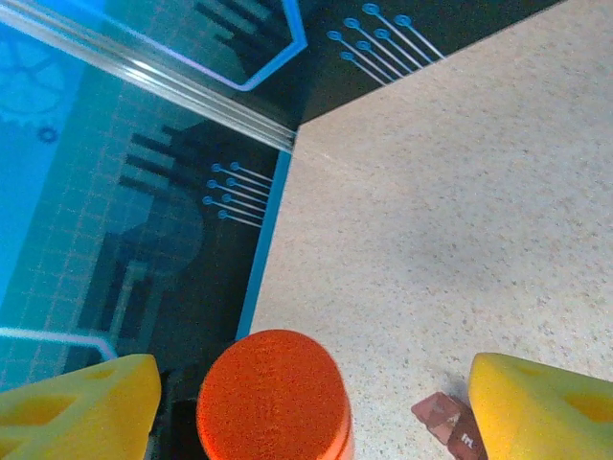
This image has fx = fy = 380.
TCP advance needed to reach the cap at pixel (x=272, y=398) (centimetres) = 1.8
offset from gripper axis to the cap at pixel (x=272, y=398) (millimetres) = 13 left; 31 down
